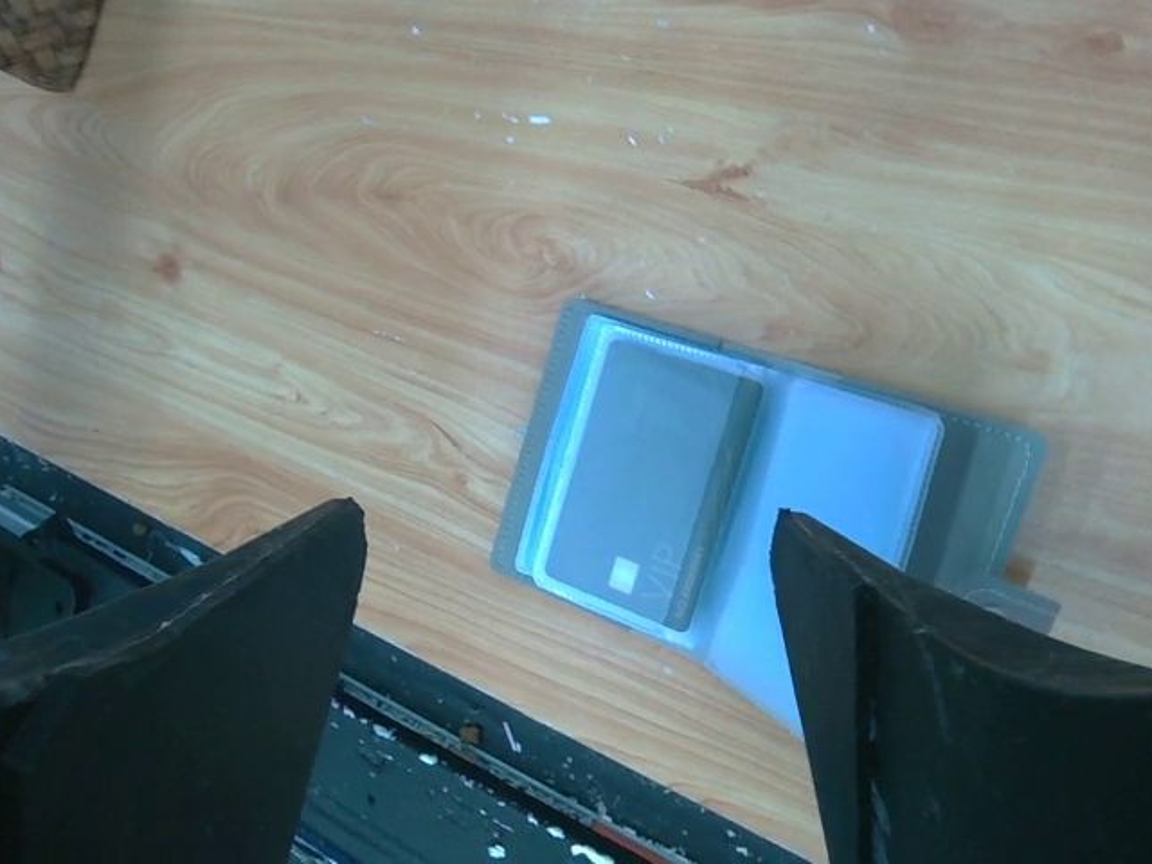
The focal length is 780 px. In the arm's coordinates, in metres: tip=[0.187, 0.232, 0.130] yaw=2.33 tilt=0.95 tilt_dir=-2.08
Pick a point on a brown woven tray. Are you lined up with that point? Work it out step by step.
Brown woven tray: at (27, 36)
Spot straight below the gripper: (706, 487)
Offset right in the picture ≈ -0.315 m
Offset up in the picture ≈ 0.203 m
Picture right, in the arm's axes = (cos(yaw), sin(yaw)) = (cos(2.33), sin(2.33)) = (-0.688, 0.725)
Picture up, in the arm's axes = (-sin(yaw), cos(yaw)) = (-0.725, -0.688)
Move = offset right × picture right + offset up × picture up = -0.315 × (-0.688, 0.725) + 0.203 × (-0.725, -0.688) = (0.070, -0.368) m
New position = tip + move = (0.187, 0.232) + (0.070, -0.368) = (0.257, -0.136) m
Distance to move = √(0.070² + (-0.368)²) = 0.375 m
Lined up (within 0.02 m)? 0.375 ≥ 0.02, so no
